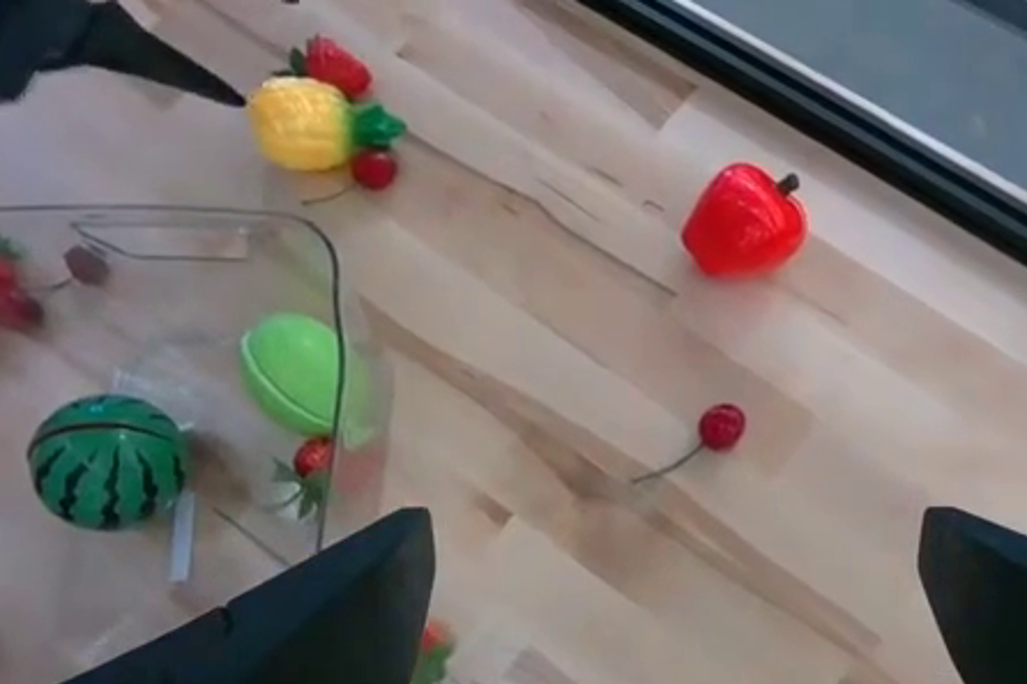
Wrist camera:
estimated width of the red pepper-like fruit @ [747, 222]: 59mm
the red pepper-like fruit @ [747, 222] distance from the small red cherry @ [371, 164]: 211mm
